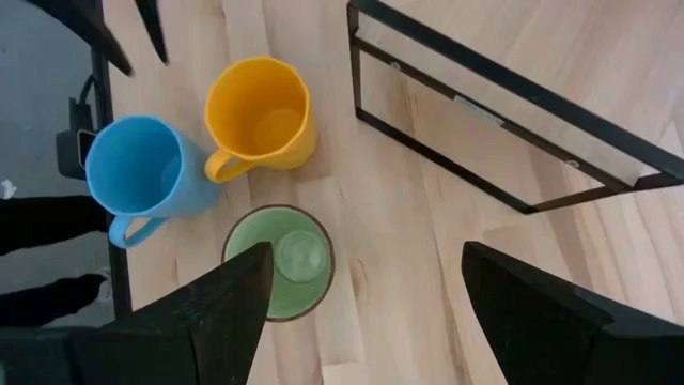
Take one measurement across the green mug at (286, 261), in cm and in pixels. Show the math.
Actual span ≈ 8.5 cm
Edges: (251, 212), (317, 303)
Span in pixels = √((317 − 251)² + (303 − 212)²) = 112 px
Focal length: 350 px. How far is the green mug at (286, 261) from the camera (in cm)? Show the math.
Depth = focal length × actual span ÷ span in pixels = 350 × 8.5 ÷ 112 = 26.6 cm
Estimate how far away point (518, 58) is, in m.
0.220
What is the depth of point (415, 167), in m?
0.366
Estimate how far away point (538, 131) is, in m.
0.211
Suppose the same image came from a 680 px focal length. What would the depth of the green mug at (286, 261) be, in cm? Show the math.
Depth = focal length × actual span ÷ span in pixels = 680 × 8.5 ÷ 112 = 51.6 cm
